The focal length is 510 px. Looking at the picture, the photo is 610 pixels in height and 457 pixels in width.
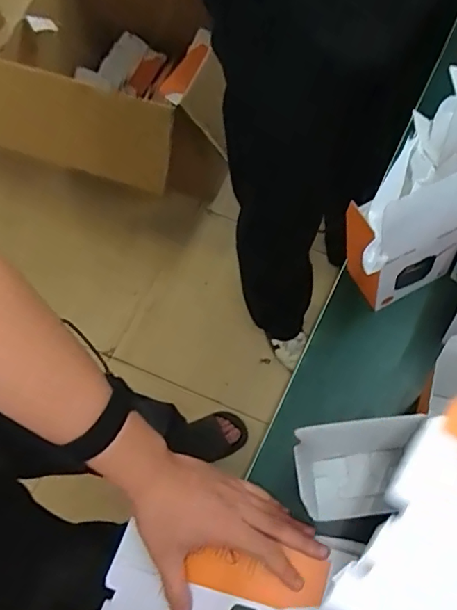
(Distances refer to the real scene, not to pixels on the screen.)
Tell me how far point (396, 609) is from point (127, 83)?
1586mm

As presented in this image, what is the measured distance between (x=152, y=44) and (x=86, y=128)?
0.48m

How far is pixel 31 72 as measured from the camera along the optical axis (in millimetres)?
1350

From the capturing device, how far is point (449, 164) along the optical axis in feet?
1.47

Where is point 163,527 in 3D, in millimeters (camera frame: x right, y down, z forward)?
(-50, 190, 435)

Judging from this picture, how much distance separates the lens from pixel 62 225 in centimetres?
161.3

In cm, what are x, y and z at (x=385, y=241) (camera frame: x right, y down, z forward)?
(14.0, -5.4, 43.4)

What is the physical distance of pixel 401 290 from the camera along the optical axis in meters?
0.53

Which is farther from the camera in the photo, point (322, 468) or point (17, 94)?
point (17, 94)

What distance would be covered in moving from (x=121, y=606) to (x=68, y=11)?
5.598 feet

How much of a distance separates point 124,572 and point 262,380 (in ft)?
2.79

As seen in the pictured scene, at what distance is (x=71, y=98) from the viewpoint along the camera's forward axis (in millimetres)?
1331

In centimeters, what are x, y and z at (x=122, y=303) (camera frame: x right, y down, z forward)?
(-26.7, 0.9, 150.1)

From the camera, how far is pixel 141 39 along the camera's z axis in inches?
65.80

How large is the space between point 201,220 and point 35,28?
0.59 m

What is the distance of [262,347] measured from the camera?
1334 mm

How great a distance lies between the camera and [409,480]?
0.981 feet

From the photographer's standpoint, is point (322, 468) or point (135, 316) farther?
point (135, 316)

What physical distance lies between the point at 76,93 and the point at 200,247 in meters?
0.46

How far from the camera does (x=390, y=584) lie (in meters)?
0.28
